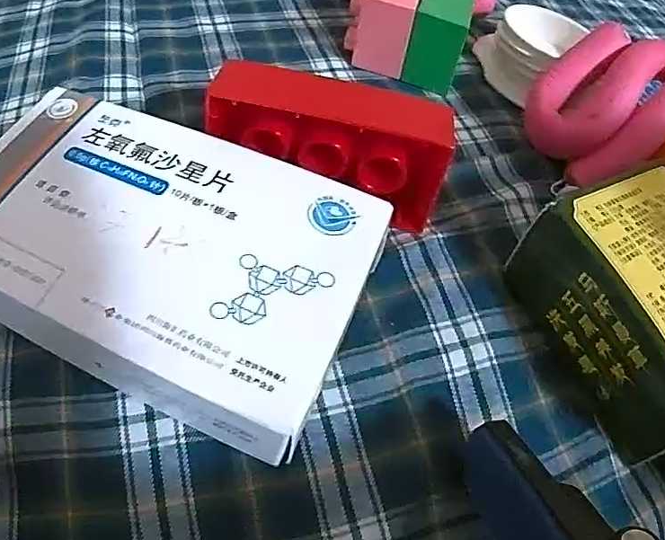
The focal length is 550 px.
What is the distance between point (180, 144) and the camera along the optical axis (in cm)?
13.1

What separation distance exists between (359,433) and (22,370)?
0.255 feet

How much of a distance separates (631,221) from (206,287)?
0.350ft

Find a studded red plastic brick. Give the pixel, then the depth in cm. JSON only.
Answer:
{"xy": [332, 142], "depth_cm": 13.7}

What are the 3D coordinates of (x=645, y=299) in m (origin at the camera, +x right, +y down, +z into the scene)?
(0.073, 0.007, 0.114)

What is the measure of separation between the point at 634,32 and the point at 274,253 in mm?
297

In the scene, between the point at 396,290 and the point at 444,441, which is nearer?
the point at 444,441

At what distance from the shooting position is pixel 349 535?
105 mm

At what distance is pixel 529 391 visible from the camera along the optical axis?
0.433ft

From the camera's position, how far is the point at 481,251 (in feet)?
0.506

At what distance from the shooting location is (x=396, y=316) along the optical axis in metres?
0.137

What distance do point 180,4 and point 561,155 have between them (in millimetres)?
165

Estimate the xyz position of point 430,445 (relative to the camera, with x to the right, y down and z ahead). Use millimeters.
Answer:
(23, 39, 120)

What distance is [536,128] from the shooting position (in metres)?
0.172

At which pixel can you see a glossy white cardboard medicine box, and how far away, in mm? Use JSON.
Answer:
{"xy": [152, 259], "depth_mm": 111}

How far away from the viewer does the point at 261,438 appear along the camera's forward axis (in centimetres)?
10.1

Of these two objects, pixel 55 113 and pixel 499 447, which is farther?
pixel 55 113

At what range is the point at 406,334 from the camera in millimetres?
135

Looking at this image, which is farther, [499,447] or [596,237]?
[596,237]
